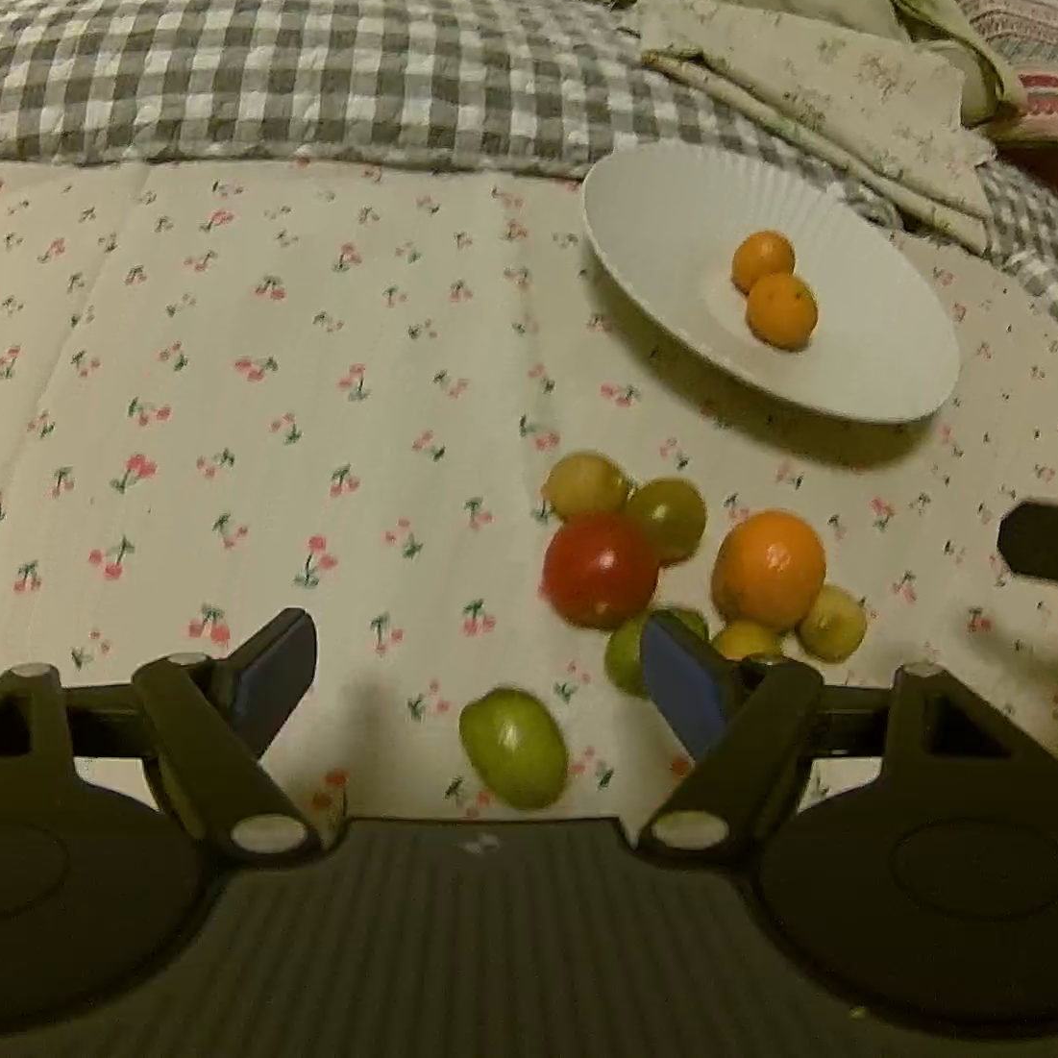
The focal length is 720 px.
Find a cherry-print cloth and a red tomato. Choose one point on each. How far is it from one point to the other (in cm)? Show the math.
Cherry-print cloth: at (85, 422), depth ≈ 24.6 cm
Red tomato: at (602, 565), depth ≈ 21.5 cm
Difference in the image plane ≈ 19.5 cm
Depth difference = 24.6 − 21.5 = 3.1 cm
Straight-line distance = √(difference in the image plane² + depth difference²) = √(19.5² + 3.1²) = 19.7 cm
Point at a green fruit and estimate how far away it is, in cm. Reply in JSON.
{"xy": [512, 739], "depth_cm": 18.0}
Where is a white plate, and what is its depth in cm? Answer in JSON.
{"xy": [667, 209], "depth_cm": 36.3}
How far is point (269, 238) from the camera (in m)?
0.324
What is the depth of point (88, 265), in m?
0.298
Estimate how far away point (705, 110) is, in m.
0.412
